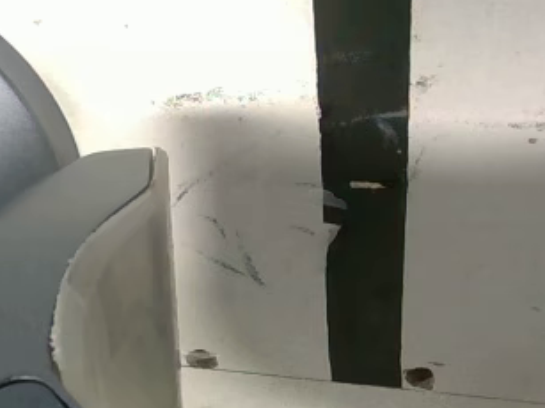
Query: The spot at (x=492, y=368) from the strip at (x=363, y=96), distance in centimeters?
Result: 8.9
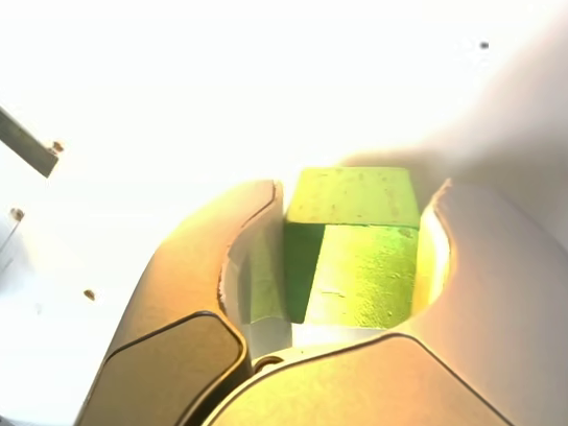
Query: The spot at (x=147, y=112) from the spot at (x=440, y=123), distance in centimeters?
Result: 13.6
